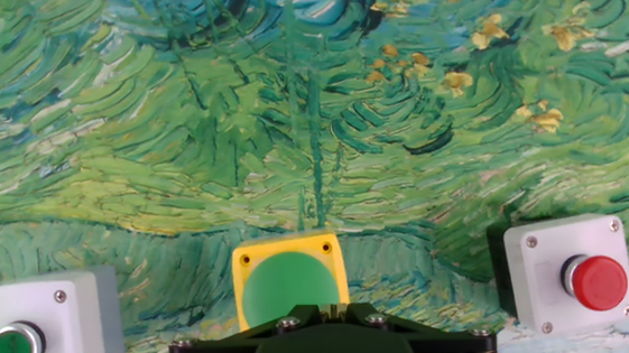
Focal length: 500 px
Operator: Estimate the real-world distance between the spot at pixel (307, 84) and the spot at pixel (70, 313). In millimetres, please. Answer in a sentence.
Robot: I'd say 231 millimetres.
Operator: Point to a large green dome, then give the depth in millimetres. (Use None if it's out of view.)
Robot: (290, 279), 317 millimetres
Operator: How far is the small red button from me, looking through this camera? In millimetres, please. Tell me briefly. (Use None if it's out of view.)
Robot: Maybe 310 millimetres.
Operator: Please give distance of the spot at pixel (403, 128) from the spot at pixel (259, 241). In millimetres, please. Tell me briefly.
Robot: Roughly 146 millimetres.
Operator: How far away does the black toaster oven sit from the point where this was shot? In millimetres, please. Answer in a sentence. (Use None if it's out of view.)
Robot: None
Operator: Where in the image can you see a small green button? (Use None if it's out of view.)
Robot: (29, 333)
